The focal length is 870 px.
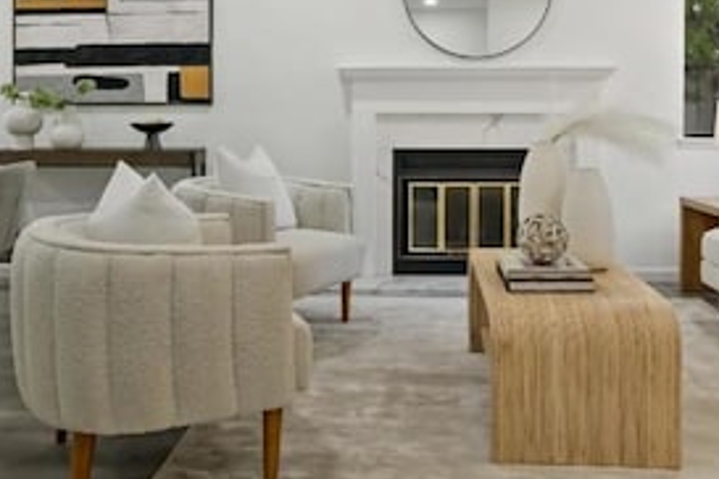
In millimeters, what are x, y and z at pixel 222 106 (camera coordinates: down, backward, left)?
(-880, -5604, 890)

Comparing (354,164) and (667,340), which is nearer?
(667,340)

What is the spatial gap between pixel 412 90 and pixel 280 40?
0.93 meters

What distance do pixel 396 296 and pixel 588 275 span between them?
2125 mm

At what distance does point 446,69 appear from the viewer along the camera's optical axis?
5.28 m

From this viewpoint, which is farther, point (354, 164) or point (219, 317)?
point (354, 164)

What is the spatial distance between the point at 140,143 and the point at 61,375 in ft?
11.7

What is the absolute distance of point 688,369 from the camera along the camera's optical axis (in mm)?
3642

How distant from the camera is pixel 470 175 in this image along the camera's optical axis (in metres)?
5.46

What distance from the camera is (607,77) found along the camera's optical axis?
5.33 metres

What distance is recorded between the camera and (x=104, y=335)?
223 cm

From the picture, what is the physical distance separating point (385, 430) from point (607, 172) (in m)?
3.11

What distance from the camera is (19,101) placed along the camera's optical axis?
18.2ft

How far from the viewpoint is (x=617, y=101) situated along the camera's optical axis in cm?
541

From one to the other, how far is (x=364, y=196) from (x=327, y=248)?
1.33m

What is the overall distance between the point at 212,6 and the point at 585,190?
3.14m

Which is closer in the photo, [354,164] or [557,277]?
[557,277]

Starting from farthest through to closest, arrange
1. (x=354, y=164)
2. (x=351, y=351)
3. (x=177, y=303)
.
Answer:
1. (x=354, y=164)
2. (x=351, y=351)
3. (x=177, y=303)

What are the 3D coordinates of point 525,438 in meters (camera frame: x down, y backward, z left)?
(0.58, -2.69, -0.50)

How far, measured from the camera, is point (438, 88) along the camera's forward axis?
5.35 meters

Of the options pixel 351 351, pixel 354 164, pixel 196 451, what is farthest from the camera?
pixel 354 164

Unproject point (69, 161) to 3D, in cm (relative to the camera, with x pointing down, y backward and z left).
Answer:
(-49, -531, 176)

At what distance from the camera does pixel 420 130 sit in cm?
539
